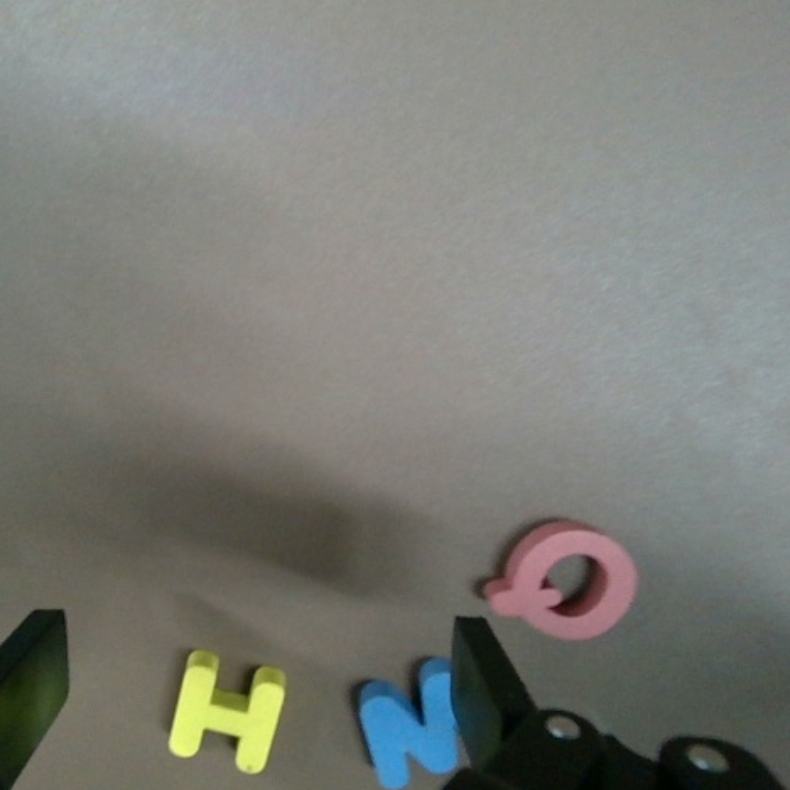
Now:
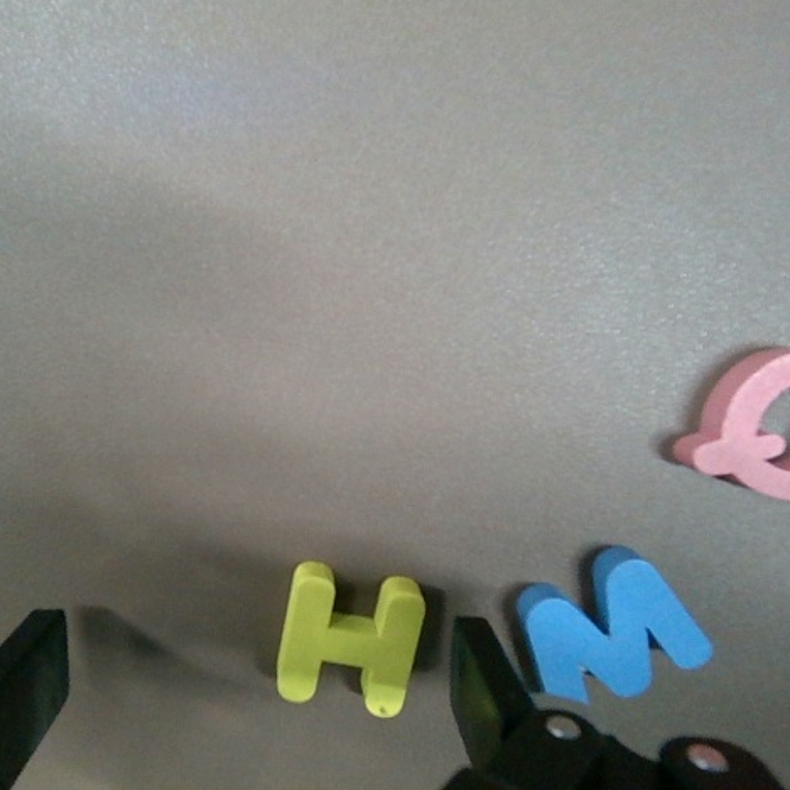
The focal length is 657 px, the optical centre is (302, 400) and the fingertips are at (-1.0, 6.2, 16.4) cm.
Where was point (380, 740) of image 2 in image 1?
[246, 788]
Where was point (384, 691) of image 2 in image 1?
[250, 755]
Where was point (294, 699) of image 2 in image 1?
[181, 754]
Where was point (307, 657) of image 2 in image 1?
[193, 724]
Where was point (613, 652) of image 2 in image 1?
[429, 740]
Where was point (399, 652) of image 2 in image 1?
[261, 727]
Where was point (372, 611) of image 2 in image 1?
[246, 690]
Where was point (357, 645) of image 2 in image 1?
[231, 719]
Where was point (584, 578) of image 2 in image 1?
[412, 680]
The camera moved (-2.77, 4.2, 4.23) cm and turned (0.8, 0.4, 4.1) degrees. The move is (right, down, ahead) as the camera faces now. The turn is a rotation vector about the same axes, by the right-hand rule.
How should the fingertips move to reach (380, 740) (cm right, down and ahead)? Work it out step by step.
In image 1: (246, 788)
Lens distortion: small
Without the rotation = (246, 788) rotated by (-0.8, -0.4, -4.1) degrees = (269, 804)
Parallax in x = 269 − 380 = -111 px
Pixels from centre = 269 − 302 = -33 px
Depth = (focal length × move right − pixels from centre × move ahead) ÷ parallax = (657 × (-2.77) − (-33) × 4.23) ÷ (-111) = (-1819.89 − (-139.59)) ÷ (-111) = -1680.3 ÷ (-111) = 15.1 cm
Right of the camera = (x − centre x) × depth ÷ focal length = (380 − 302) × 15.1 ÷ 657 = 1.8 cm
Down from the camera = (y − centre y) × depth ÷ focal length = (740 − 400) × 15.1 ÷ 657 = 7.8 cm
From the fingertips = (right, down, depth) − fingertips = (1.8, 7.8, 15.1) − (-1.0, 6.2, 16.4) = (2.8, 1.6, -1.3) cm
If I closed now, would that point be between the fingertips? maybe
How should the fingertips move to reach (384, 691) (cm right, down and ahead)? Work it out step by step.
In image 1: (250, 755)
Lens distortion: small
Without the rotation = (250, 755) rotated by (-0.8, -0.4, -4.1) degrees = (271, 770)
Parallax in x = 271 − 384 = -113 px
Pixels from centre = 271 − 302 = -31 px
Depth = (focal length × move right − pixels from centre × move ahead) ÷ parallax = (657 × (-2.77) − (-31) × 4.23) ÷ (-113) = (-1819.89 − (-131.13)) ÷ (-113) = -1688.76 ÷ (-113) = 14.9 cm
Right of the camera = (x − centre x) × depth ÷ focal length = (384 − 302) × 14.9 ÷ 657 = 1.9 cm
Down from the camera = (y − centre y) × depth ÷ focal length = (691 − 400) × 14.9 ÷ 657 = 6.6 cm
From the fingertips = (right, down, depth) − fingertips = (1.9, 6.6, 14.9) − (-1.0, 6.2, 16.4) = (2.9, 0.4, -1.5) cm
If I closed now, would that point be between the fingertips? maybe
